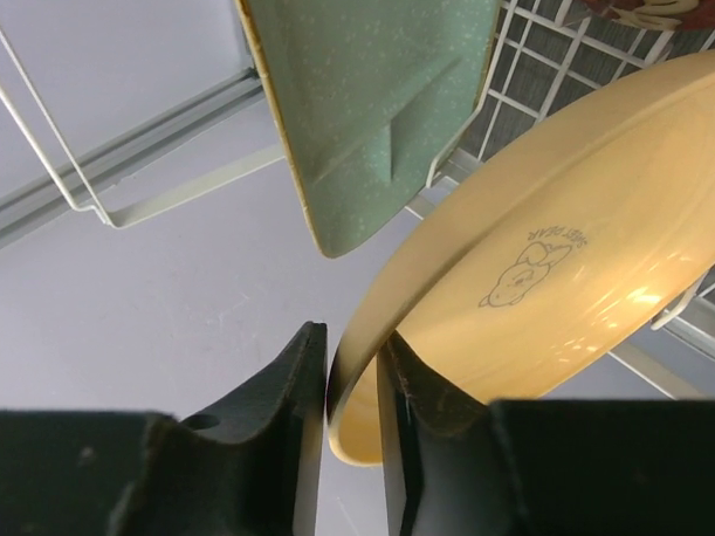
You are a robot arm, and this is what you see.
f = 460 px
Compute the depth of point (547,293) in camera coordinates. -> Around 20.7 centimeters.
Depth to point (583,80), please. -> The camera is 24.0 centimeters from point (583,80).
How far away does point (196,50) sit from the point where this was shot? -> 51.8 centimeters.
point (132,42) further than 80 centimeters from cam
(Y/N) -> N
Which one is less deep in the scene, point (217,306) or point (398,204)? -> Point (398,204).
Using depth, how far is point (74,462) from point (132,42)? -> My estimate is 53.7 centimeters.
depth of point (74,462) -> Close to 3.1 centimeters.
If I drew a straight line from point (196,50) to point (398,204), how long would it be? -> About 36.7 centimeters apart.
